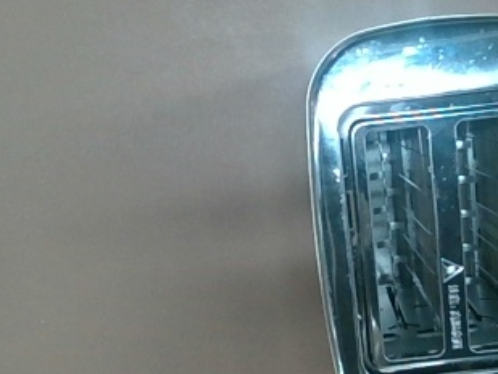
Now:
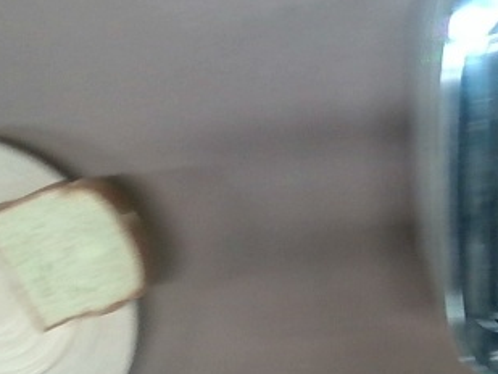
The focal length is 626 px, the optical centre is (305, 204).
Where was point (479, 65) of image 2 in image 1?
[338, 145]
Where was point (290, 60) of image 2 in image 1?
[200, 144]
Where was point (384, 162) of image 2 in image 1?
[293, 232]
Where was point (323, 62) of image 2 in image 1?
[229, 144]
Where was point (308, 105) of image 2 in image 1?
[219, 184]
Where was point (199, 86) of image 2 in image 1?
[116, 172]
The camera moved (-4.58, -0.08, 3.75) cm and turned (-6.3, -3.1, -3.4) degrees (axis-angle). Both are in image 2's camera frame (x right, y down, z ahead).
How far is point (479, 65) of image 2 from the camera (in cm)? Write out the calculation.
Same point in image 1: (338, 145)
Lens distortion: small
Without the rotation = (338, 145) rotated by (6.3, 3.1, 3.4) degrees = (379, 77)
Parallax in x = 379 − 479 = -100 px
Pixels from centre = 379 − 305 = 74 px
Depth = (focal length × move right − pixels from centre × move ahead) ÷ parallax = (626 × (-4.58) − 74 × 3.75) ÷ (-100) = (-2867.08 − 277.5) ÷ (-100) = -3144.58 ÷ (-100) = 31.4 cm
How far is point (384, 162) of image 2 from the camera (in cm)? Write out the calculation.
Same point in image 1: (293, 232)
Lens distortion: small
Without the rotation = (293, 232) rotated by (6.3, 3.1, 3.4) degrees = (327, 163)
Parallax in x = 327 − 384 = -57 px
Pixels from centre = 327 − 305 = 22 px
Depth = (focal length × move right − pixels from centre × move ahead) ÷ parallax = (626 × (-4.58) − 22 × 3.75) ÷ (-57) = (-2867.08 − 82.5) ÷ (-57) = -2949.58 ÷ (-57) = 51.7 cm
